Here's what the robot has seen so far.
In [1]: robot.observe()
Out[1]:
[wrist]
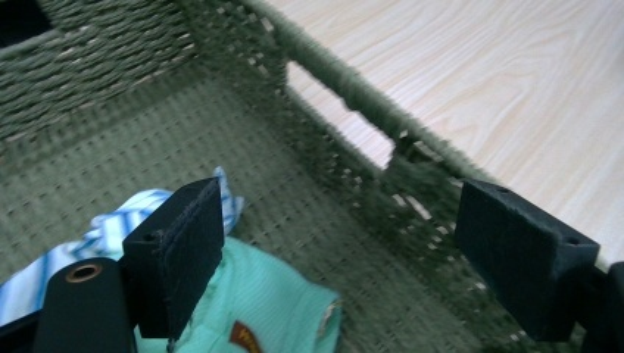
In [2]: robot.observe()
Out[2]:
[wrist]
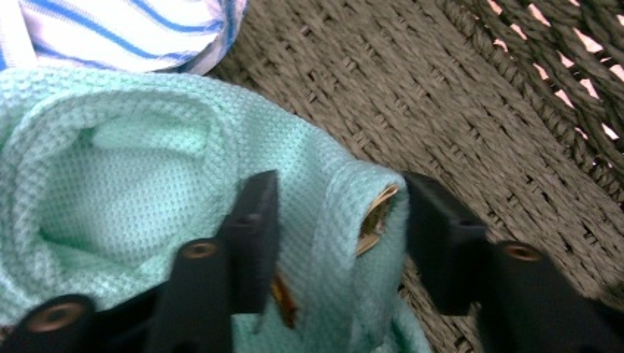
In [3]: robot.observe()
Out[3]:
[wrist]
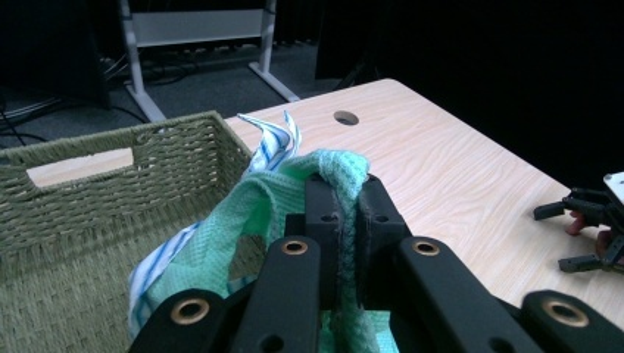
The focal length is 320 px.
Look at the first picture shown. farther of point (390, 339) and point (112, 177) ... point (112, 177)
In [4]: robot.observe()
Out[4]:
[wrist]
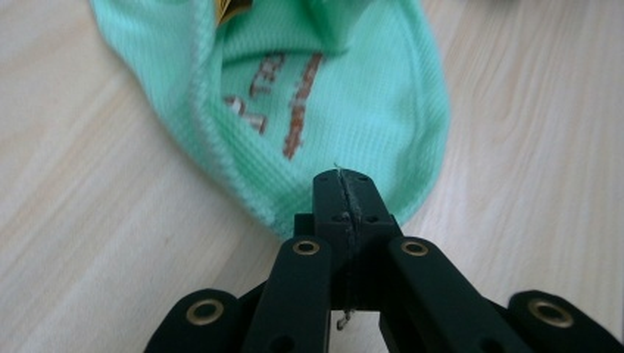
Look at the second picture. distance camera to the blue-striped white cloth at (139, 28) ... 0.114 meters
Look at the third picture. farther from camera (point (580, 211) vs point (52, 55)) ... point (52, 55)
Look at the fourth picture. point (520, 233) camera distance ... 0.135 meters
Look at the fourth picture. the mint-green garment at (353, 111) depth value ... 0.144 meters
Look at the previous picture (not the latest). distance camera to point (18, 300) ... 0.276 meters
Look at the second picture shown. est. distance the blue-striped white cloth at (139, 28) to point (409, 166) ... 0.111 meters
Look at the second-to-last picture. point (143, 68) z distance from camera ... 1.836 meters
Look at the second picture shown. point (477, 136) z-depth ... 0.118 meters
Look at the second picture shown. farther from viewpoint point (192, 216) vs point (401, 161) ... point (401, 161)
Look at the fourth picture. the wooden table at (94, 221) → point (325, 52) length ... 0.119 meters
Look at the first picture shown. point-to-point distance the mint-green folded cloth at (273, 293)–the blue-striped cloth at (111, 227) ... 0.095 meters
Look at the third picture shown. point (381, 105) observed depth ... 0.680 meters
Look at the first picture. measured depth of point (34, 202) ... 0.231 meters
